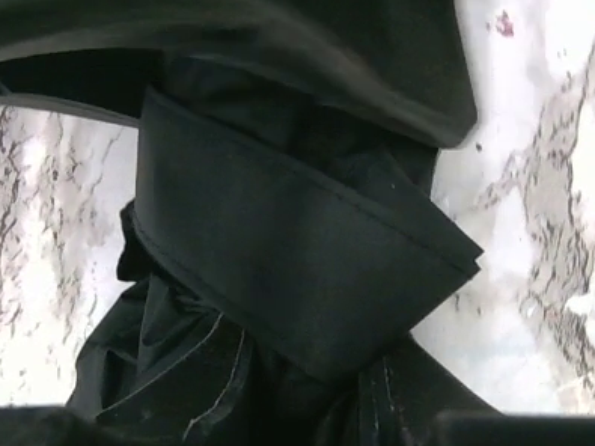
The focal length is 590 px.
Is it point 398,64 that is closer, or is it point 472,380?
point 398,64

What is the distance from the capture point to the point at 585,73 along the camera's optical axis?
0.530ft

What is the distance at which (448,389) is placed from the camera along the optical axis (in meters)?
0.083

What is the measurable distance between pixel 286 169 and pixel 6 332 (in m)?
0.135

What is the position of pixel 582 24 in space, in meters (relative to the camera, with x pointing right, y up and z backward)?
(0.082, 0.057, -0.163)

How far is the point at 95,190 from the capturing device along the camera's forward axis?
0.192 meters

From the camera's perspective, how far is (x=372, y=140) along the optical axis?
0.114 m

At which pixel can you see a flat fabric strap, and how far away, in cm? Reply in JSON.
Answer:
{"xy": [292, 241], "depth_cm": 10.3}

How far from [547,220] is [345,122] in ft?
0.262

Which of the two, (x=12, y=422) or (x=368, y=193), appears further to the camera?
(x=368, y=193)

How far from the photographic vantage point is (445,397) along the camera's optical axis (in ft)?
0.263

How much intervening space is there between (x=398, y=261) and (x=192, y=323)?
0.170 feet

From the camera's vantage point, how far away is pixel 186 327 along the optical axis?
129 millimetres

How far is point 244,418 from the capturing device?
3.65 inches

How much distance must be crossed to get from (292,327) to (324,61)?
4.5cm

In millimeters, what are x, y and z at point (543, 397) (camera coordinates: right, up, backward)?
(68, -48, -156)

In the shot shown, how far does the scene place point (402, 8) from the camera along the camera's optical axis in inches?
4.46

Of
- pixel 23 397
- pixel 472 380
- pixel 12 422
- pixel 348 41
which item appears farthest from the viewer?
pixel 23 397
